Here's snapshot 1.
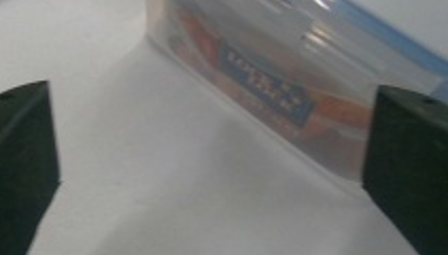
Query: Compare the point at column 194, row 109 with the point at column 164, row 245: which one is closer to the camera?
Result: point at column 164, row 245
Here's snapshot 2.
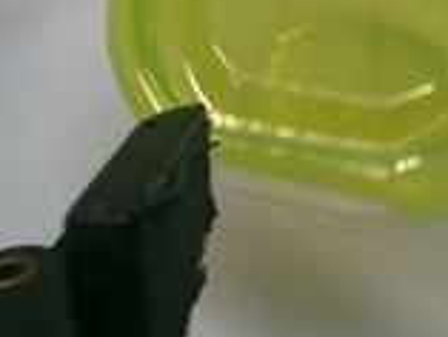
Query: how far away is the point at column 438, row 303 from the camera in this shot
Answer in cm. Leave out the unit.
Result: 15.9
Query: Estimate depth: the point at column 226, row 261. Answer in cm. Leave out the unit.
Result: 17.7
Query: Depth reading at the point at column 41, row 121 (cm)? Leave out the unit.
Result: 21.1
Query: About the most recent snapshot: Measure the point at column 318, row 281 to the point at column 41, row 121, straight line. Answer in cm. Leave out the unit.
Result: 10.4
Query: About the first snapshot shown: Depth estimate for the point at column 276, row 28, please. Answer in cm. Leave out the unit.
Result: 12.4
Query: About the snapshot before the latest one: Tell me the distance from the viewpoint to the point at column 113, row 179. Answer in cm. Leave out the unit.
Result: 14.7
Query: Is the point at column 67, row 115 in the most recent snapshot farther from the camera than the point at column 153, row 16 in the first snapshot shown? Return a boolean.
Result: true
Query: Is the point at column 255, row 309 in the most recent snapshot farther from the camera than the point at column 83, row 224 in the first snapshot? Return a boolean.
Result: true
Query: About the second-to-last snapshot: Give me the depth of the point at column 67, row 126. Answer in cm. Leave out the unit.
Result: 15.4
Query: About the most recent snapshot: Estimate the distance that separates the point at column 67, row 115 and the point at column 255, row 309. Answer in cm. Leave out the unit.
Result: 9.0
